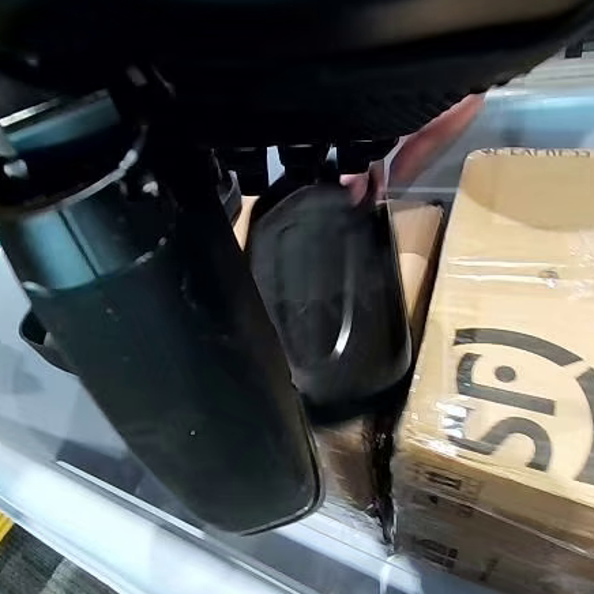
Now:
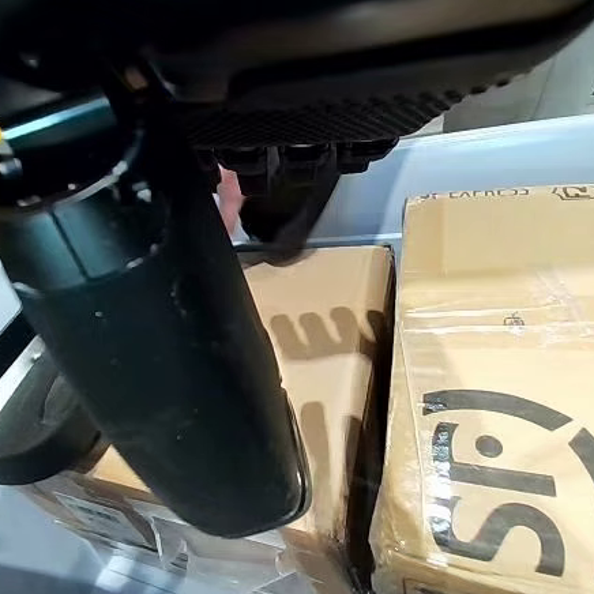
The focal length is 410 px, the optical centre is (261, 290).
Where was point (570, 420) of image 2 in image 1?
[580, 360]
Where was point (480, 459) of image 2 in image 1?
[495, 383]
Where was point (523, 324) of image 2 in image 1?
[557, 278]
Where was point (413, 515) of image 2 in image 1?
[432, 418]
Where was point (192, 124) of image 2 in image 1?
on the gripper
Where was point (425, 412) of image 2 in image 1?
[455, 343]
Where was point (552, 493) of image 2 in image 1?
[551, 413]
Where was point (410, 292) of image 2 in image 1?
[457, 241]
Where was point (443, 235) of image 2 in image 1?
[497, 191]
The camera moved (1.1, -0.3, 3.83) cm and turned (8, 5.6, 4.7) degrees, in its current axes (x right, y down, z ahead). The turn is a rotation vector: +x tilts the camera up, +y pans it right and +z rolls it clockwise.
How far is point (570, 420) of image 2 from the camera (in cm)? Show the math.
In image 1: (580, 360)
Lens distortion: small
With the camera's turn undone = (580, 360) rotated by (-8, -5.6, -4.7) degrees = (534, 390)
Shift in x = 534 - 570 = -36 px
Pixels from centre = 534 - 261 = 273 px
Depth = (focal length · move right - pixels from centre · move ahead) / shift = (410 · 1.1 - 273 · 3.83) / (-36) = (451 - 1045.59) / (-36) = -594.59 / (-36) = 16.5 cm
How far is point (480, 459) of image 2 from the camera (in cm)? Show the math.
In image 1: (495, 383)
Lens distortion: small
With the camera's turn undone = (495, 383) rotated by (-8, -5.6, -4.7) degrees = (461, 421)
Shift in y = 421 - 459 = -38 px
Pixels from centre = 421 - 290 = 131 px
Depth = (focal length · move down - pixels from centre · move ahead) / shift = (410 · (-0.3) - 131 · 3.83) / (-38) = (-123 - 501.73) / (-38) = -624.73 / (-38) = 16.4 cm
